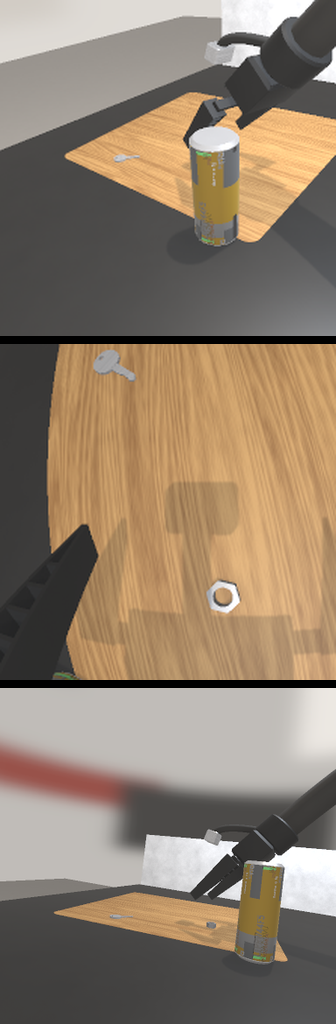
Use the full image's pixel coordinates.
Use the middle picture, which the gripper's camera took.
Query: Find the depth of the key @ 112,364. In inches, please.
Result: 7.8 inches.
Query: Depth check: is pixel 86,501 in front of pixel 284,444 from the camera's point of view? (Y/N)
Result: N.
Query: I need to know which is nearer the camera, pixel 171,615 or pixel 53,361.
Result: Pixel 171,615.
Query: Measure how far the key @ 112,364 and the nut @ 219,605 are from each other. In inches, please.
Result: 7.2 inches.
